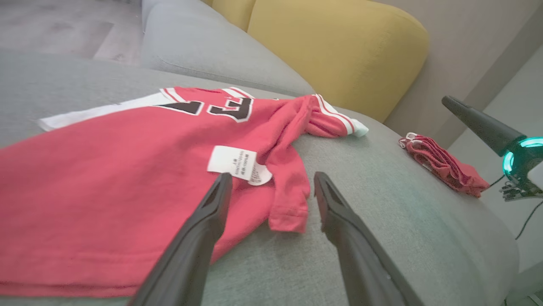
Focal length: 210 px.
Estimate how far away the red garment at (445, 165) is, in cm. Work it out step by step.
Physical size ≈ 17.7 cm
Edges: (404, 137), (482, 191)
Size in pixels = √((482 - 404)² + (191 - 137)²) = 95 px
Distance from the camera = focal length × physical size / size in pixels = 210 × 17.7 / 95 = 39.1 cm
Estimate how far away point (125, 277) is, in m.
0.105
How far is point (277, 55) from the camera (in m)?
1.031
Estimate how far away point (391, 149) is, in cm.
42.0
